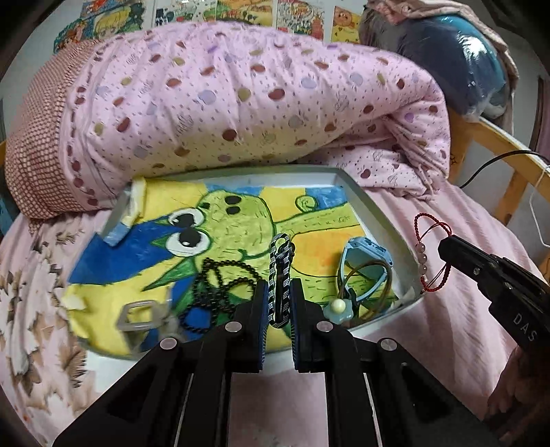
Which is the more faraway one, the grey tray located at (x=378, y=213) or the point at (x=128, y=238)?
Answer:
The grey tray located at (x=378, y=213).
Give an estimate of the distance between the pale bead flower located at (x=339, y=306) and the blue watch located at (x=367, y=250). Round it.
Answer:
Roughly 3 inches.
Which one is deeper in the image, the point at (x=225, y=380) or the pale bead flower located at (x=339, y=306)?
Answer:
The pale bead flower located at (x=339, y=306).
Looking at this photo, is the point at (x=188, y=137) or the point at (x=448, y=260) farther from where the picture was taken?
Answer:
The point at (x=188, y=137).
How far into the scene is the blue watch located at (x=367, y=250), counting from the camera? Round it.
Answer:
Roughly 8 inches.
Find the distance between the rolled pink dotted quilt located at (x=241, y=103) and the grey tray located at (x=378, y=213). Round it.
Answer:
Roughly 9 inches.
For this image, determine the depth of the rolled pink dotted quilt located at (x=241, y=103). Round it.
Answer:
Roughly 8 inches.
